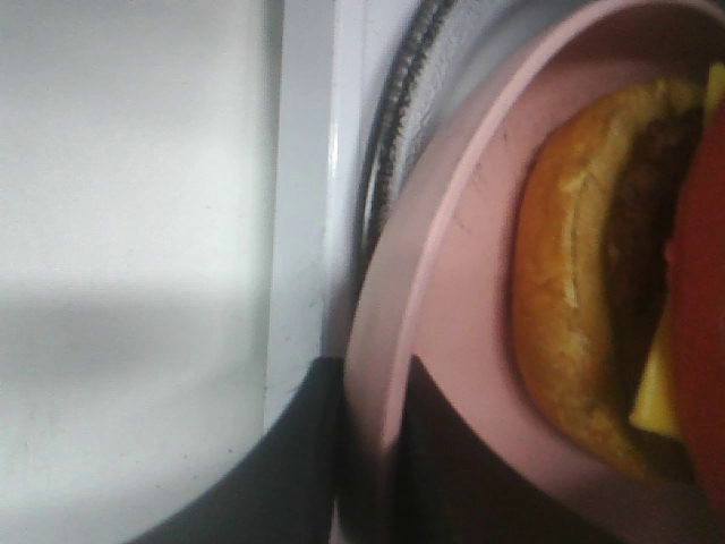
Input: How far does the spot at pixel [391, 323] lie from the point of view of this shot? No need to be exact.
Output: approx. 93mm
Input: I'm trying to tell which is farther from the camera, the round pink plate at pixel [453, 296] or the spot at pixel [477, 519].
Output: the round pink plate at pixel [453, 296]
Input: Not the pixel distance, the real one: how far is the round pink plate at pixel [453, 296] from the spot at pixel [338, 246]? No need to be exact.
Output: approx. 30mm
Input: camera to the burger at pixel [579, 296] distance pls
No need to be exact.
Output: approx. 128mm
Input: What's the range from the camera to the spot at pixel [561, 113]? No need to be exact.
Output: approx. 144mm
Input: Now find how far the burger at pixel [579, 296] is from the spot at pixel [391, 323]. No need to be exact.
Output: approx. 56mm
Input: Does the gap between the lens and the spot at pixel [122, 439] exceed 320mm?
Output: no
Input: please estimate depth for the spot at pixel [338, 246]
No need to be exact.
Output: approx. 128mm
